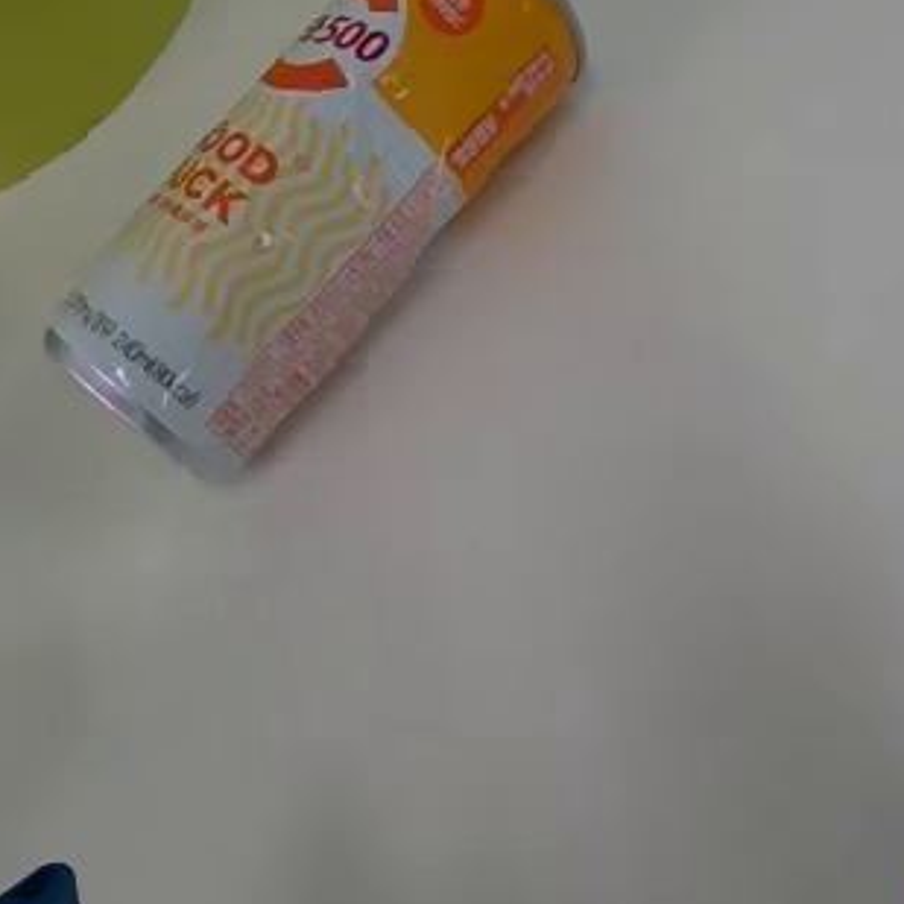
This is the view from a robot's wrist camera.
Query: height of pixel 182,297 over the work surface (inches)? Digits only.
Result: 1.9
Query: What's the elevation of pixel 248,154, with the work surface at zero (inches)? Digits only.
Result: 2.1
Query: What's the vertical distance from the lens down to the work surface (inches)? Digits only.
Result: 8.4
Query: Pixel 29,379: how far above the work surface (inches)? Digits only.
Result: 0.0
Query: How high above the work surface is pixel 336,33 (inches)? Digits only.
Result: 2.1
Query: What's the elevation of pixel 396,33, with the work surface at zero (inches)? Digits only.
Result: 2.0
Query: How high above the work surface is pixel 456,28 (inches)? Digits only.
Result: 1.8
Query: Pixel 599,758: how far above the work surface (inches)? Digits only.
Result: 0.0
